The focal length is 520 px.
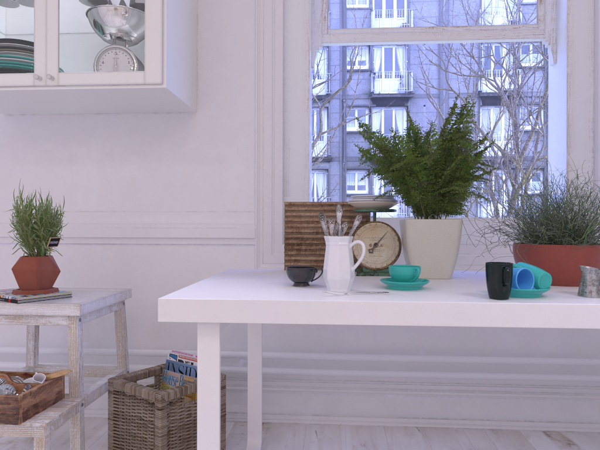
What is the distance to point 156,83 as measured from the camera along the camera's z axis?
1.74m

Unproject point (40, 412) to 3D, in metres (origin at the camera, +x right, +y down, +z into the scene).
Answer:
(-0.72, 0.52, 1.44)

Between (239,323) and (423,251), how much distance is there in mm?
930

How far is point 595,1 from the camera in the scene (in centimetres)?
204

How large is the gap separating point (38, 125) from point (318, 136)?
2060 millimetres

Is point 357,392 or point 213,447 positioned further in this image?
point 357,392

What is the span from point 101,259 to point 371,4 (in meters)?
1.57

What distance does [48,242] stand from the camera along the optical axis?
1671 millimetres

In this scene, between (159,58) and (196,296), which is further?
(159,58)

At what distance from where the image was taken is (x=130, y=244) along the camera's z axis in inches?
84.6

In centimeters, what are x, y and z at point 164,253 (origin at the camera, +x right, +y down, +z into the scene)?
(-56, 12, 214)

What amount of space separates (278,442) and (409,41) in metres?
1.68

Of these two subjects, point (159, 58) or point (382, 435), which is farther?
point (382, 435)

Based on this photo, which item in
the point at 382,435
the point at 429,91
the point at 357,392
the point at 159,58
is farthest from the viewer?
the point at 429,91

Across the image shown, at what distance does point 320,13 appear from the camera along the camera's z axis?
7.30 feet

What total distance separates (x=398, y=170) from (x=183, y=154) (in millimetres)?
1008

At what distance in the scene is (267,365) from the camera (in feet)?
6.92

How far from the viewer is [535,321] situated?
1.05m

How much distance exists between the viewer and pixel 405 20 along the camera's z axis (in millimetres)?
2217

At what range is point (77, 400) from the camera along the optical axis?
1540 millimetres

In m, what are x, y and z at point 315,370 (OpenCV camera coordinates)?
(0.06, 0.57, 2.03)

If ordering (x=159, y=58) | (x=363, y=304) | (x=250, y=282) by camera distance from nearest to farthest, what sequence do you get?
(x=363, y=304) < (x=250, y=282) < (x=159, y=58)

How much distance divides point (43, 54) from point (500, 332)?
77.1 inches
